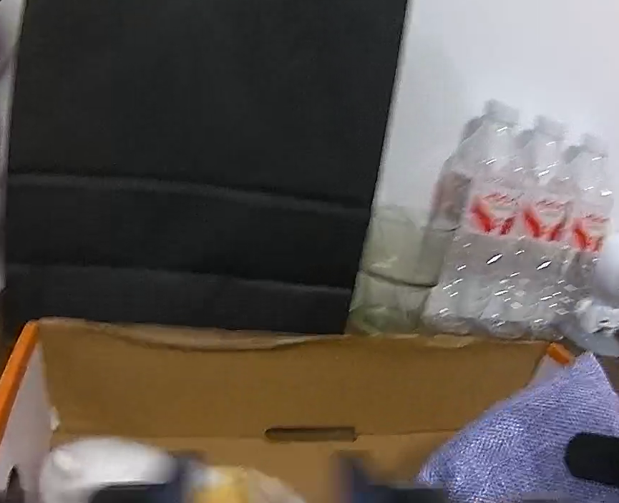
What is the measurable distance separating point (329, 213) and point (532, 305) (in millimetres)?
297

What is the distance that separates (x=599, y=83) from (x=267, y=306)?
0.440m

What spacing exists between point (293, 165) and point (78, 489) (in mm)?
245

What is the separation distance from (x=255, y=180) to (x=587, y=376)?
9.31 inches

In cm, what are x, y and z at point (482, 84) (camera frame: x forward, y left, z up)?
(48.8, -16.9, 16.6)

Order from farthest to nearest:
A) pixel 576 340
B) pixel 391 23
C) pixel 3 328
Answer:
pixel 576 340, pixel 3 328, pixel 391 23

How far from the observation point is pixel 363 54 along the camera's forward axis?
339 millimetres

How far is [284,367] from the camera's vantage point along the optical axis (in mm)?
294

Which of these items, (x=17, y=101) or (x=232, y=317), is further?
(x=232, y=317)

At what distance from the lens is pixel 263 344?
28.4 cm

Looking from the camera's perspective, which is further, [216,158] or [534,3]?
[534,3]

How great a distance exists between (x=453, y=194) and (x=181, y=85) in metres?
0.273

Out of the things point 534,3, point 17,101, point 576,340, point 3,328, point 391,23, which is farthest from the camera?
point 576,340

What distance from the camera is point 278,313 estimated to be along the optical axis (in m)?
0.387

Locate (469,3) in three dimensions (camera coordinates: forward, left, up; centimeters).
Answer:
(45.7, -15.4, 23.9)

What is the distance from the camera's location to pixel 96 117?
0.319 meters

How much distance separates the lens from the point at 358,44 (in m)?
0.337

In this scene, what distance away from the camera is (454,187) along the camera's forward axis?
0.487 metres

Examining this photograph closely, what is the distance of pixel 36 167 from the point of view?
0.317 meters

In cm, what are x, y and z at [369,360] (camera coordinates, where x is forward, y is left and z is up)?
(30.6, -3.5, -6.3)

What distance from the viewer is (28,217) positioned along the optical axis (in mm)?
324

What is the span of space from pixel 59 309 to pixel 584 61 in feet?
1.821

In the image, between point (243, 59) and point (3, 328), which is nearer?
point (243, 59)
